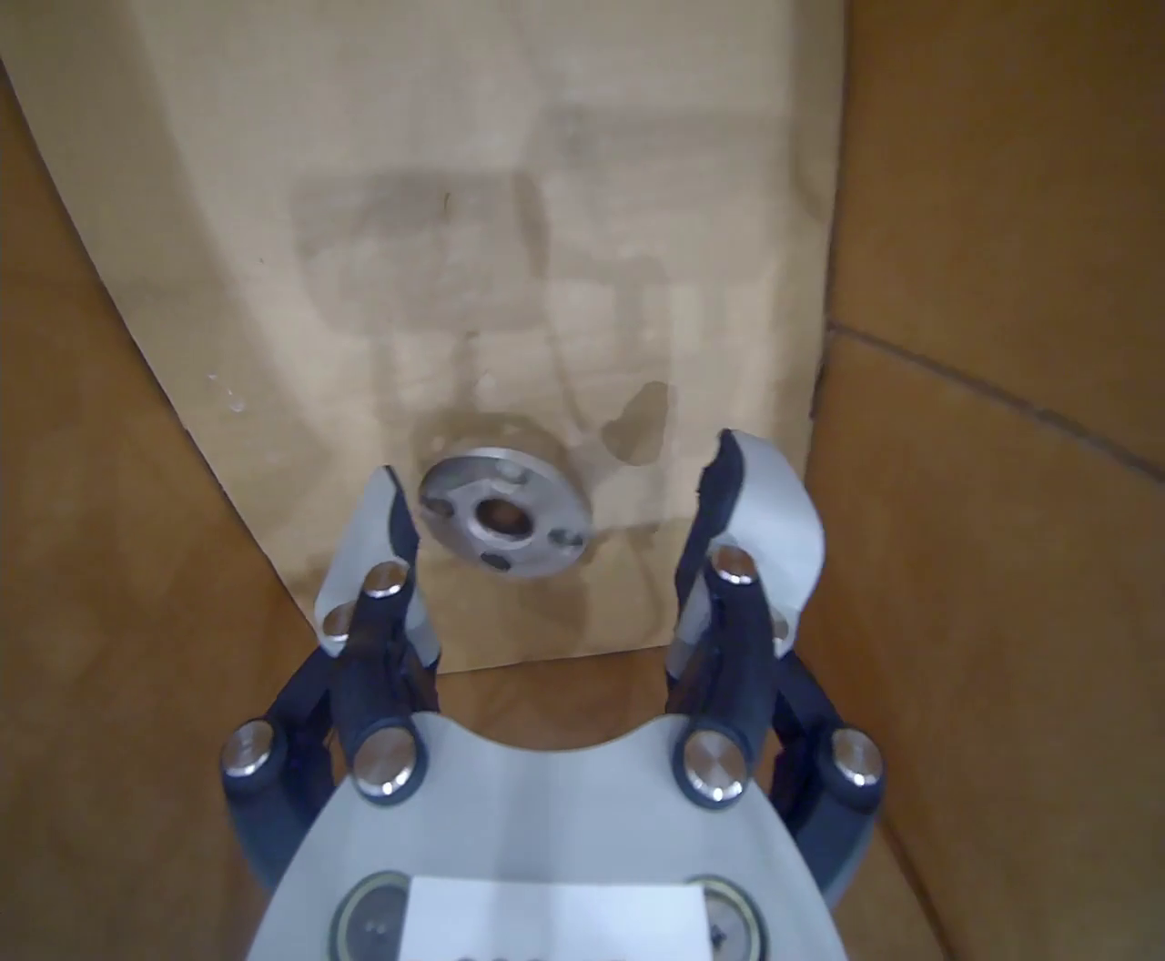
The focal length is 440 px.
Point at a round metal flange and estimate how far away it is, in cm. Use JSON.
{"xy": [502, 520], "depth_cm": 15.3}
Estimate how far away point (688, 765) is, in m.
0.06
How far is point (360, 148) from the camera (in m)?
0.11
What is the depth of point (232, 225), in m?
0.11
